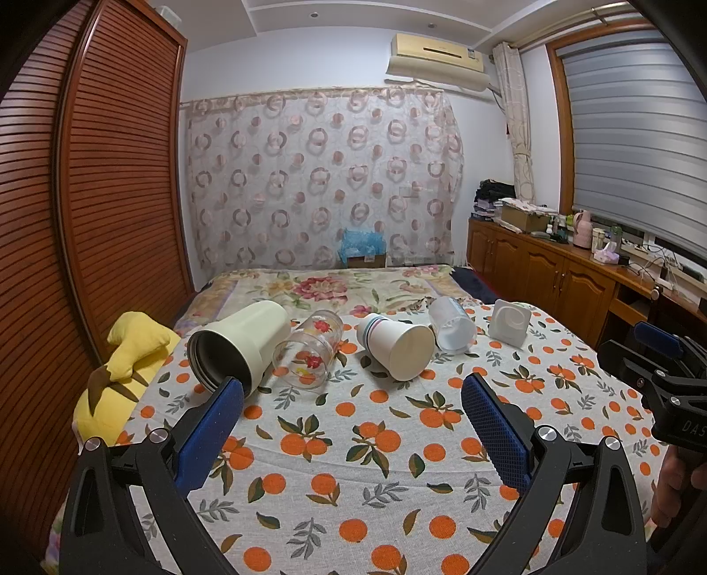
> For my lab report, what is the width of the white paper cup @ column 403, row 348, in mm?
approx. 57mm
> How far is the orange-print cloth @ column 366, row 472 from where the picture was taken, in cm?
approx. 20.2cm
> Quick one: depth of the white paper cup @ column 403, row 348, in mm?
approx. 297mm
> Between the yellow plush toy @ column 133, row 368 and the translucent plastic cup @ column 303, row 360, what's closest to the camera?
the translucent plastic cup
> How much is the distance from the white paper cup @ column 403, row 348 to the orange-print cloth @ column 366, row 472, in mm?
approx. 142mm
